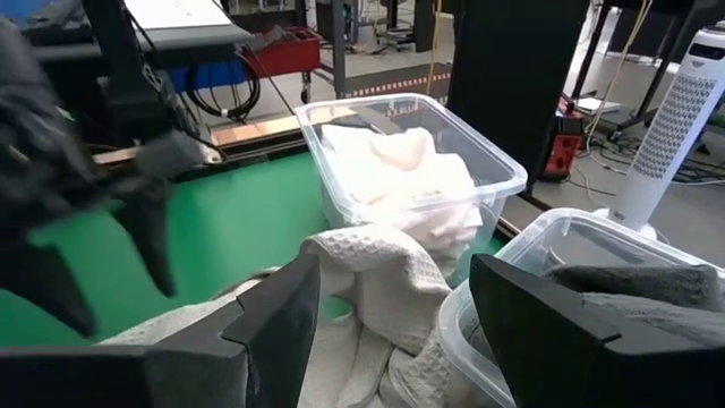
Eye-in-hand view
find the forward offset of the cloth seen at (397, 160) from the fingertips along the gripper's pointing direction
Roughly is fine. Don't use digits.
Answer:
thirty-five centimetres
